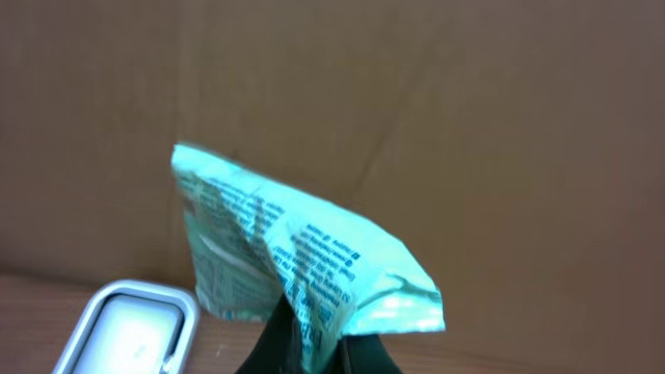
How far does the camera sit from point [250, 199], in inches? 3.9 in.
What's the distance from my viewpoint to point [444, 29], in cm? 19.8 cm.
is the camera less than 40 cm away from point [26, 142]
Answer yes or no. Yes.
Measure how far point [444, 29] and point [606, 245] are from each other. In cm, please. 28.8 cm.
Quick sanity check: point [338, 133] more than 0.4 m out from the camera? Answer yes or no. No.
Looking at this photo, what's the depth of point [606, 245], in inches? 13.0 in.
